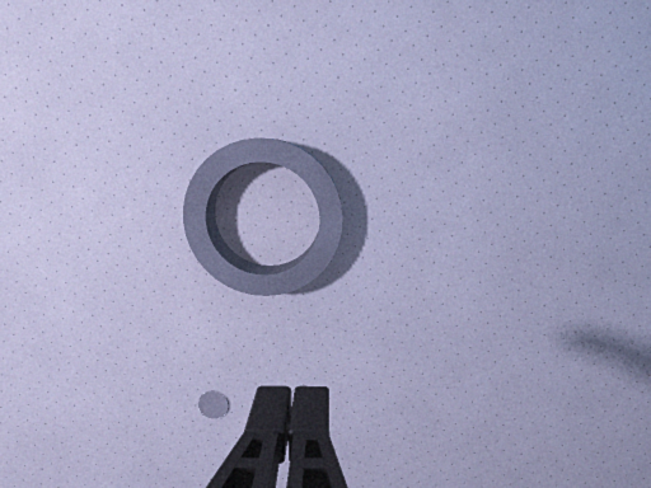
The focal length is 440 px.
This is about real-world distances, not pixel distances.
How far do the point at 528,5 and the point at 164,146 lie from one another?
25.7 centimetres

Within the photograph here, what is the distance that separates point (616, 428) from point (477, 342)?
0.445ft

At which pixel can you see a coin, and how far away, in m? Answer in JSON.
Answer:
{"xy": [212, 404], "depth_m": 0.345}

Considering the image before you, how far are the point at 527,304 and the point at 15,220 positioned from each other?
380 millimetres

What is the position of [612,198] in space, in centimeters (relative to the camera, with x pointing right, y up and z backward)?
(20.0, 3.2, -30.4)

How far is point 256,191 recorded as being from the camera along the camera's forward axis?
1.013 feet

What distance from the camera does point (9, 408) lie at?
0.35 metres

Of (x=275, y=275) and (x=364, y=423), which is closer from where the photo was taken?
(x=275, y=275)

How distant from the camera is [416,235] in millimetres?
313

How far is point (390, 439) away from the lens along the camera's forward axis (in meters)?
0.35

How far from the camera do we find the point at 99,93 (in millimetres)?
296

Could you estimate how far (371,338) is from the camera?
332 mm

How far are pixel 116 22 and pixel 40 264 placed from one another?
18.2 cm

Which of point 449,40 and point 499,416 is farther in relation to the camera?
point 499,416

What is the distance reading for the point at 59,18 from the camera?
0.29 meters

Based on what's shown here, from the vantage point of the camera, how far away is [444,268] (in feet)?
1.04

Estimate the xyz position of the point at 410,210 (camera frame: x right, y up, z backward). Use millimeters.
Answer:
(60, 24, -309)
